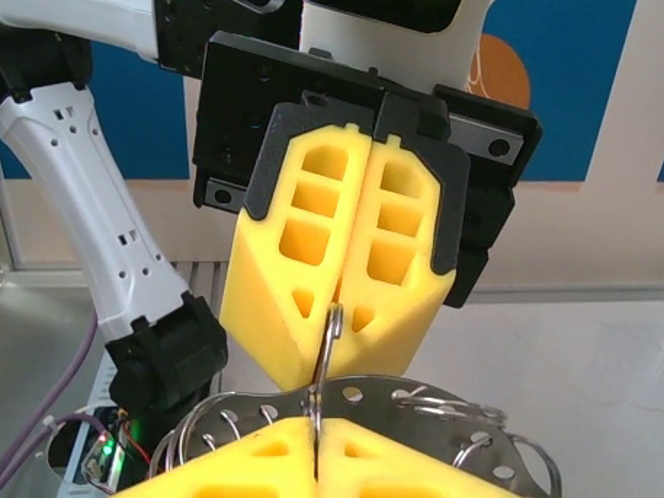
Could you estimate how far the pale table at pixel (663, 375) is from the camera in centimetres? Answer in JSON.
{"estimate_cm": 65.3}
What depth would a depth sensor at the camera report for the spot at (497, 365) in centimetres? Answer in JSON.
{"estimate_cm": 64.7}
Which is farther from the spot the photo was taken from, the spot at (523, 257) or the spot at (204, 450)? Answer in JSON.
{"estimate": "spot at (523, 257)"}
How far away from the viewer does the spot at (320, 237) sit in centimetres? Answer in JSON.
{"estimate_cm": 12.6}
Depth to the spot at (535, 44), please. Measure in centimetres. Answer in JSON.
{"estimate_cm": 69.0}
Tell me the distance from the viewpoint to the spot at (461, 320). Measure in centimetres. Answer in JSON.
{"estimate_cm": 71.7}
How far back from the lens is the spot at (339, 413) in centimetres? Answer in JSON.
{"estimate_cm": 10.9}
